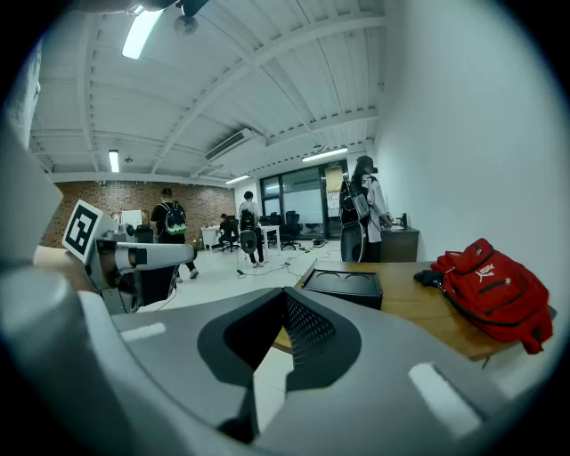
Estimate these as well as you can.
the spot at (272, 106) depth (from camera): 186.0 cm
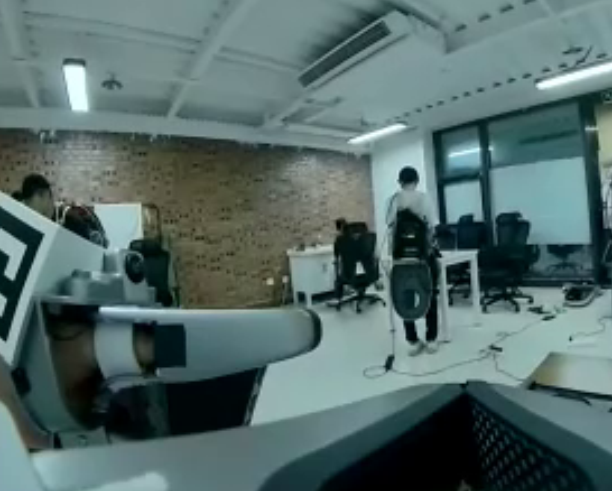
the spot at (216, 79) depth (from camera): 390.4 cm
